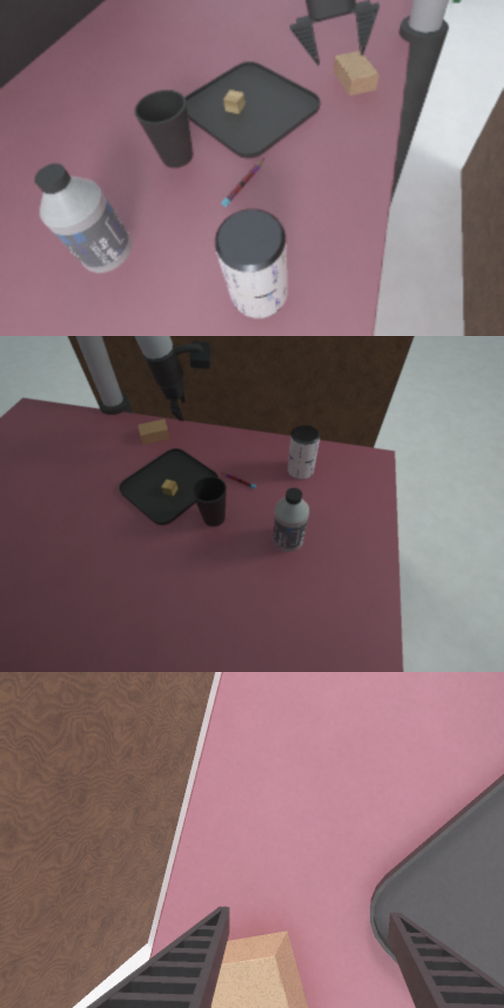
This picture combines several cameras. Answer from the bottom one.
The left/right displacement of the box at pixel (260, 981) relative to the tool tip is 2.4 cm to the left.
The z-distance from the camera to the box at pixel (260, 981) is 24.5 cm.
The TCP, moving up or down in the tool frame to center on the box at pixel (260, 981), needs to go 8.2 cm down.
